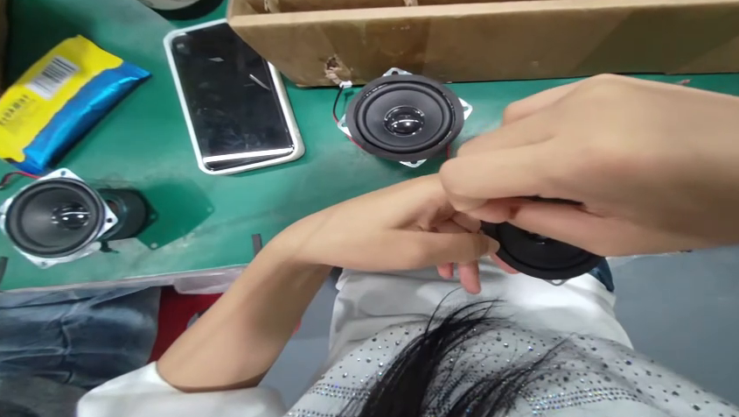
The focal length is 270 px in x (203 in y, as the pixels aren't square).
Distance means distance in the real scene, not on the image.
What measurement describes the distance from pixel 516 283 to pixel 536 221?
0.210m

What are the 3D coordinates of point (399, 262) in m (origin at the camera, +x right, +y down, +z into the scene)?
(0.015, 0.031, 0.125)

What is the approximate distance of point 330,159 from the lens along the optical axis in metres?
0.205

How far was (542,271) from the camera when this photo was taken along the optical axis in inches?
5.54

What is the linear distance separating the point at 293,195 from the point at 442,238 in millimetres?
129

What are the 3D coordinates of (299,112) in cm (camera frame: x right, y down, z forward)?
(-5.0, -9.6, 20.7)

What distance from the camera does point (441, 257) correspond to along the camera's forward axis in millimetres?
125

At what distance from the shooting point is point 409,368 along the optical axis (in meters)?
0.196

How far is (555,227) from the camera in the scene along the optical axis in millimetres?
91

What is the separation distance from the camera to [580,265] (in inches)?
5.39

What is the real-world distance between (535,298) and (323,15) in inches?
12.91

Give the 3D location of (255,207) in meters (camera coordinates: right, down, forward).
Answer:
(-0.080, -0.003, 0.221)

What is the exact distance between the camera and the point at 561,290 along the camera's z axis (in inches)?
10.38

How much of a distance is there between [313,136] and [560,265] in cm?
19.7

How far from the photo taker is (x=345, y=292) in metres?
0.351

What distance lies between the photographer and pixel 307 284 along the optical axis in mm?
179

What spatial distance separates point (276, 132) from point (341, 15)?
106mm
